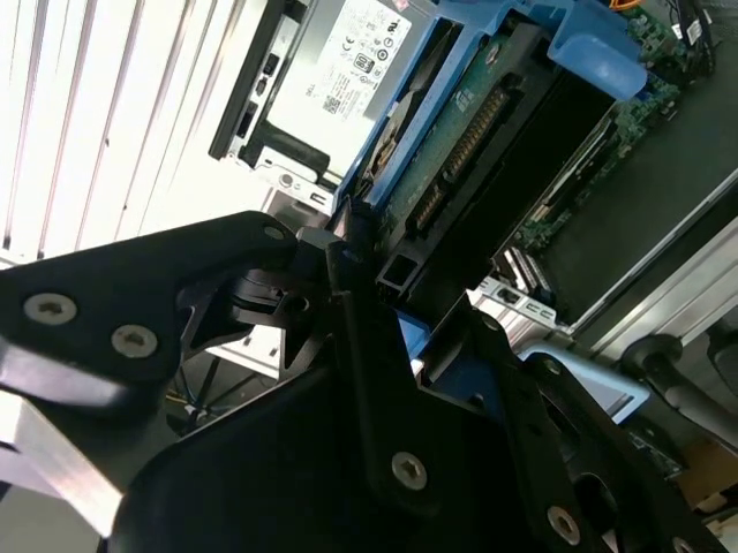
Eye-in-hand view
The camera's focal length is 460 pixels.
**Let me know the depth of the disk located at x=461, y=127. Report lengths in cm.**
Roughly 11.0 centimeters.

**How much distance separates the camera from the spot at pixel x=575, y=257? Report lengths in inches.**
Roughly 18.3 inches.

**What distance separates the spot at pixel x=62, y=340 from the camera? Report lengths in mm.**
Roughly 63 millimeters.

